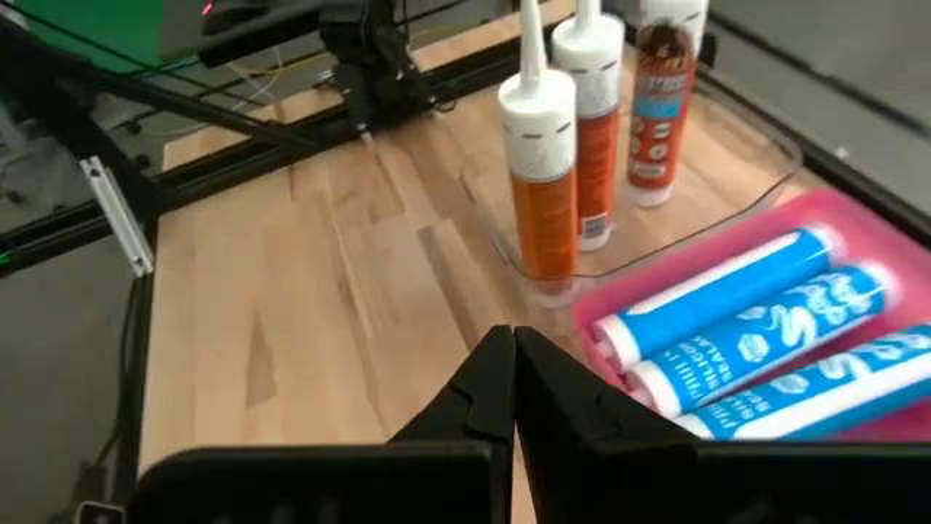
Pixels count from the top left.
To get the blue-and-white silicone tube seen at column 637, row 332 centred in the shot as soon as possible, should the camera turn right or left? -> right
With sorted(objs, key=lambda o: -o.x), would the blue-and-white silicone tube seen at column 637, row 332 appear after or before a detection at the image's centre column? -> before
